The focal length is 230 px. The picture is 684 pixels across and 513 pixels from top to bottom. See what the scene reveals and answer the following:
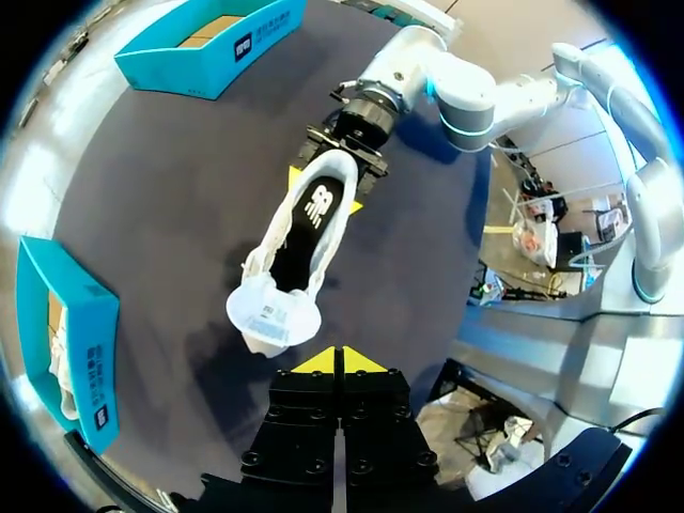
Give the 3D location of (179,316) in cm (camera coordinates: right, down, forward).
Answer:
(-25.8, 8.8, 28.7)

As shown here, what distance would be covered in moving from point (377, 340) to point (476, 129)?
1.299 feet

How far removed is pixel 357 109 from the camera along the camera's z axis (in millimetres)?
218

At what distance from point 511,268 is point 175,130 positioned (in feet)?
7.35

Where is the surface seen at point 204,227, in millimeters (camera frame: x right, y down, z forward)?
(-211, -54, 304)

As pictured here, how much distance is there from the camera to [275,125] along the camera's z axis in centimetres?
33.7

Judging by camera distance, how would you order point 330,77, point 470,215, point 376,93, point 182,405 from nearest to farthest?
point 376,93, point 182,405, point 330,77, point 470,215

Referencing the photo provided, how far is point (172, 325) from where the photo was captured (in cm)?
28.2

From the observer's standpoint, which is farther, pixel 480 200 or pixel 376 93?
pixel 480 200

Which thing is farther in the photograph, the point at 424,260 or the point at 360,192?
the point at 424,260

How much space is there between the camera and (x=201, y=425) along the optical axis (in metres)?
0.28

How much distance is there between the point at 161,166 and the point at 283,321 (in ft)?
1.14

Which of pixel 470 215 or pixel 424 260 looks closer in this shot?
pixel 424 260

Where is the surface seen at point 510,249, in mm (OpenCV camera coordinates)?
(1488, -105, 1574)

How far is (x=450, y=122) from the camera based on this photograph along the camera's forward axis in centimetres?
28.9

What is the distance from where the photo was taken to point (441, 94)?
24.3 centimetres

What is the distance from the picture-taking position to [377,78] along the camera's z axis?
0.773ft

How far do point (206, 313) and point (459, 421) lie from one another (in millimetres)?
2110

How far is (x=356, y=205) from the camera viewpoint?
31.3 cm

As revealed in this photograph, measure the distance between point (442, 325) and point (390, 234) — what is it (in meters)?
0.21

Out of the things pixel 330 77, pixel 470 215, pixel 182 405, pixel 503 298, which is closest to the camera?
pixel 182 405

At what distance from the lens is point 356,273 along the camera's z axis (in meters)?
0.37

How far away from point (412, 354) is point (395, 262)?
0.589 feet
